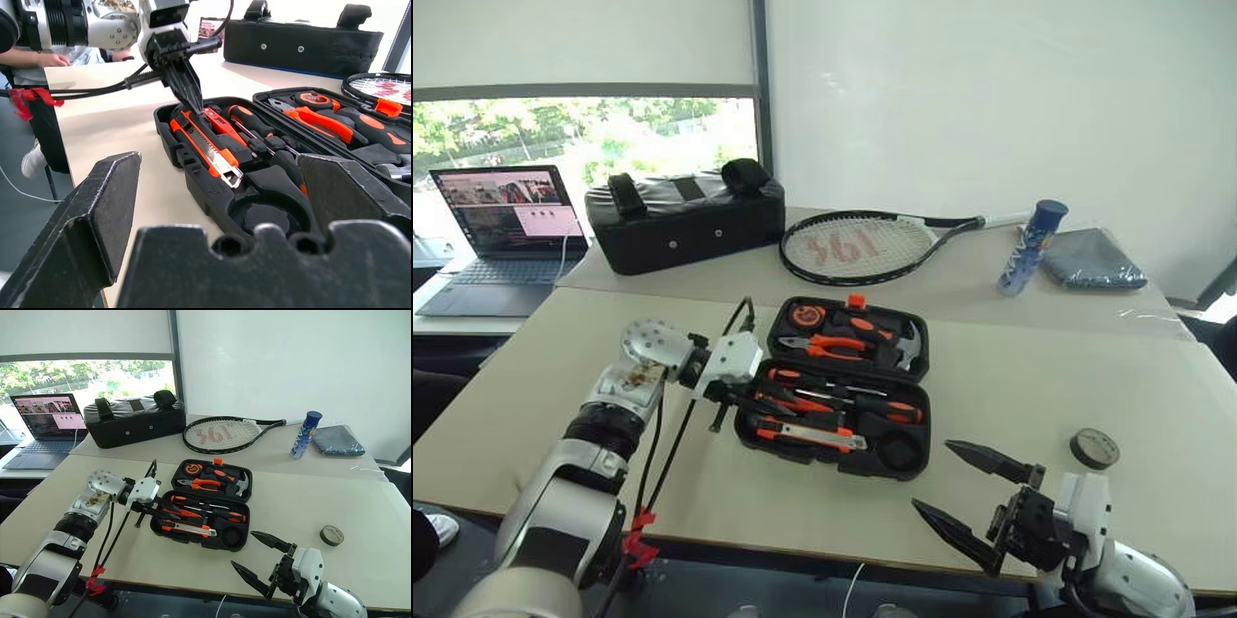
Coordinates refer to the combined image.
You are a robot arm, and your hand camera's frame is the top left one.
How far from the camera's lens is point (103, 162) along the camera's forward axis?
78mm

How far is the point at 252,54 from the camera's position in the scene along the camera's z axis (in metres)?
0.590

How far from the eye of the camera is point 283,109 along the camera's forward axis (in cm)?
34.5

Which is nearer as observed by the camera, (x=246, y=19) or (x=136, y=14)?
(x=136, y=14)

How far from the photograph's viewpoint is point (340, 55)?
0.508 m

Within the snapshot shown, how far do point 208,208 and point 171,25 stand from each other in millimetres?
196

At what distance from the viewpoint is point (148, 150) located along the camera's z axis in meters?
0.287

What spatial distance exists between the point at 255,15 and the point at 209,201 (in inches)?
21.59

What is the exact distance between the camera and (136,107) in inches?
15.71

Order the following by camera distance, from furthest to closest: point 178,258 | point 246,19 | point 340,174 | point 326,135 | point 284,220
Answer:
point 246,19 > point 326,135 > point 284,220 > point 340,174 > point 178,258

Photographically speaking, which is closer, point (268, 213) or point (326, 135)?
point (268, 213)

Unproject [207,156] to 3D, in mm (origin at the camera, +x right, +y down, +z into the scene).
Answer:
(5, 4, 238)

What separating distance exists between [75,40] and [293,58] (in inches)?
17.11

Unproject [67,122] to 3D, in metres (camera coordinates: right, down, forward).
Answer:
(-0.184, -0.040, 0.346)

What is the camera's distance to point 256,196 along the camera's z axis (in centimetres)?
20.2

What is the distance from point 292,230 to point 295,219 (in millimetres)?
11

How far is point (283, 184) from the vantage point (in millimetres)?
205
